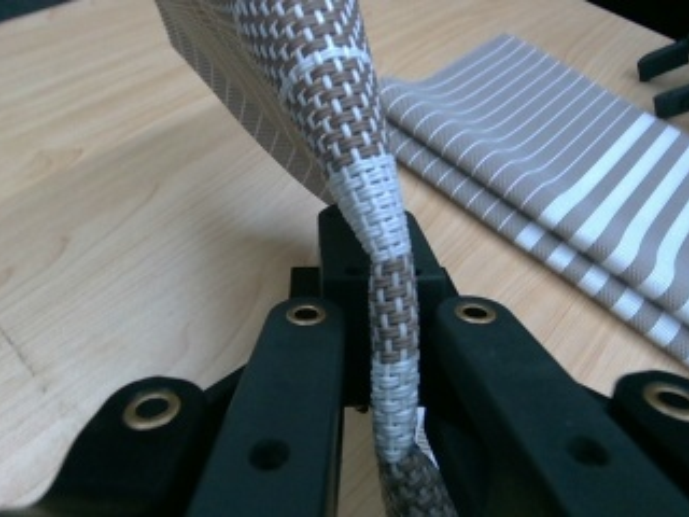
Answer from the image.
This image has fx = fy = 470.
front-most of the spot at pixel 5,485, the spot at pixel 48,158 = spot at pixel 5,485
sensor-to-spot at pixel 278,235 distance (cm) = 30.3
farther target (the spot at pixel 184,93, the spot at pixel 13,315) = spot at pixel 184,93
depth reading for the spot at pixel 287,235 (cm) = 30.3
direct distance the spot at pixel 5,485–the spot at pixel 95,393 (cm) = 5.1
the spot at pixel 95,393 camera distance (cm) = 23.1
